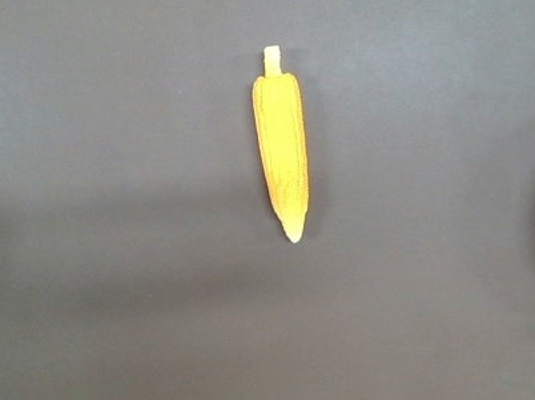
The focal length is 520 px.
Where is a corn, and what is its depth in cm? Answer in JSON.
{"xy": [277, 101], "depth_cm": 53.1}
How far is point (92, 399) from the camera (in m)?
0.653
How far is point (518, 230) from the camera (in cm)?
58.9
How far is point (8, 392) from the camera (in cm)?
65.6
